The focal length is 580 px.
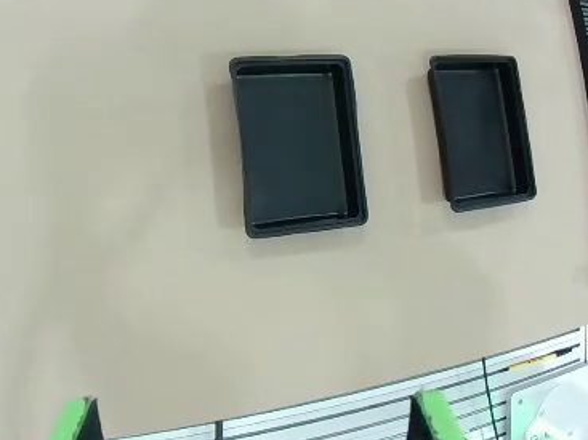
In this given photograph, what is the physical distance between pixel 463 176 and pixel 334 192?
0.593 feet

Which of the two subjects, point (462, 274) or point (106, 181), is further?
point (462, 274)

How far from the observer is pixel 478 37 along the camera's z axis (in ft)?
2.358

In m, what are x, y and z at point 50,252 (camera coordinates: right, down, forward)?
(-0.248, 0.032, 0.553)

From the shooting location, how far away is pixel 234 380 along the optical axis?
61.8cm

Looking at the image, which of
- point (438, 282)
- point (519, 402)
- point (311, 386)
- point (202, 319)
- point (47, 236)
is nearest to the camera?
point (47, 236)

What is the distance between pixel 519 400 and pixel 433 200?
1.468ft

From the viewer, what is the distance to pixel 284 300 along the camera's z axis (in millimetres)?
635

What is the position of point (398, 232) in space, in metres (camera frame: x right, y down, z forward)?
(0.124, 0.015, 0.681)

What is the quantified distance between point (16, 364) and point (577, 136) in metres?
0.796

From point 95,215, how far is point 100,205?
0.011 meters

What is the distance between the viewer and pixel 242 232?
619mm

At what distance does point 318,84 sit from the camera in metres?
0.646

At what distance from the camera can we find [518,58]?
74.2cm

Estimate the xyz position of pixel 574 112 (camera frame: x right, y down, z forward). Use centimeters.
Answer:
(41.6, -15.9, 77.7)

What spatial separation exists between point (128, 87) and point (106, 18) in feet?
0.267

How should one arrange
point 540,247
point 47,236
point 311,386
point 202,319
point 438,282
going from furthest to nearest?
point 540,247, point 438,282, point 311,386, point 202,319, point 47,236

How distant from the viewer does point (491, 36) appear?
2.383 feet

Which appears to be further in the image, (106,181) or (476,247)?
(476,247)

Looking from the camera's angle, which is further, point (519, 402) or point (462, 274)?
point (519, 402)

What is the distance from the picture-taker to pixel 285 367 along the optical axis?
63.7cm

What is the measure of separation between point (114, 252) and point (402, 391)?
0.495 metres

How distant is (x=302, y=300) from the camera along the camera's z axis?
0.643m
